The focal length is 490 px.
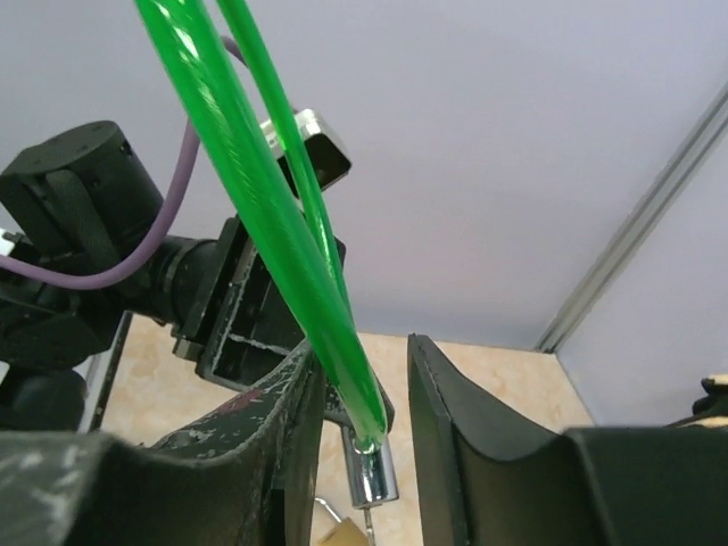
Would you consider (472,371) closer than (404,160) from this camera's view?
No

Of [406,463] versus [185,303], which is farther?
[406,463]

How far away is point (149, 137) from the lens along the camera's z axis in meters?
0.59

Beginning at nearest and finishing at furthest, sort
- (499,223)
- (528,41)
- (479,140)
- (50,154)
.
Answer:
(50,154)
(528,41)
(479,140)
(499,223)

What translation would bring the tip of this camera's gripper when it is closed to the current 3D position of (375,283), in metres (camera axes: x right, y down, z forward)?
(0.018, -0.004, 0.637)

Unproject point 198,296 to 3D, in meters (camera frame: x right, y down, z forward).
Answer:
(-0.086, 0.012, 0.259)

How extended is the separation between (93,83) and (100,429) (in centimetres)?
37.2

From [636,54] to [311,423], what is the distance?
0.69 meters

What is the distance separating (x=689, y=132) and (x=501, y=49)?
1.102 ft

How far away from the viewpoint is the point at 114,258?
27.6 cm

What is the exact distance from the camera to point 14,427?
36.4 cm

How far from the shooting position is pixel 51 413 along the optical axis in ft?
1.27

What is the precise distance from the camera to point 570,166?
0.70m

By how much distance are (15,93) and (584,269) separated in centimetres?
83.1

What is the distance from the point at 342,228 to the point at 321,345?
0.60 m

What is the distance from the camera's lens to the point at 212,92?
7.7cm

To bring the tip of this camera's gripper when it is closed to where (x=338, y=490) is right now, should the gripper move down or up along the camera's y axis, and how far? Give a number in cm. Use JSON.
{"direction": "down", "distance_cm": 22.5}

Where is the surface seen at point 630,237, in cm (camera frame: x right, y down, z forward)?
(43.2, -5.8, 77.7)

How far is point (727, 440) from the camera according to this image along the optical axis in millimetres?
33

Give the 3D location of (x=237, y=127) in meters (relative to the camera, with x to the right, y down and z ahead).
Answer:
(-0.021, -0.024, 0.081)

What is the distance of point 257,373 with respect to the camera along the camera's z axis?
0.25 meters

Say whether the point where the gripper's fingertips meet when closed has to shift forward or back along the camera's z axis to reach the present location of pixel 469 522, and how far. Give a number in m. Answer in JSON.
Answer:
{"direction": "back", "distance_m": 0.092}

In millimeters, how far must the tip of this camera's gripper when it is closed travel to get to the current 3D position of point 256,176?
76

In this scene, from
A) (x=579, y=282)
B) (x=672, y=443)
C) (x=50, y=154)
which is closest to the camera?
(x=672, y=443)

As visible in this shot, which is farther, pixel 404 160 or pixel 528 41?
pixel 404 160

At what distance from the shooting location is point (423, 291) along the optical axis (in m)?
0.81

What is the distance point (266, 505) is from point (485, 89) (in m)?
0.63
